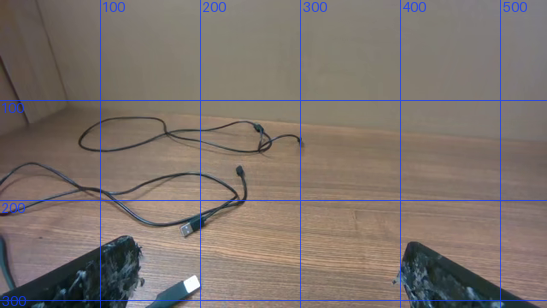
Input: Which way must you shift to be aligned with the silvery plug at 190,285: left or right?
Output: left
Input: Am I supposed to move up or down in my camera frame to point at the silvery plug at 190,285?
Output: down
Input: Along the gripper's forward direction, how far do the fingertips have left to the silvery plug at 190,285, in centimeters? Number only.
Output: 11.2
